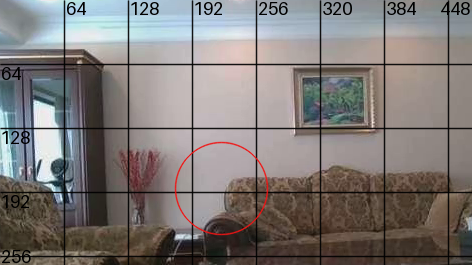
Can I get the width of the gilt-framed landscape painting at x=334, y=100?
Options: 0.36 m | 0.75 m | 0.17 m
0.75 m
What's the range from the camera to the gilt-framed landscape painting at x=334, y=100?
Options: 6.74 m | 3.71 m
3.71 m
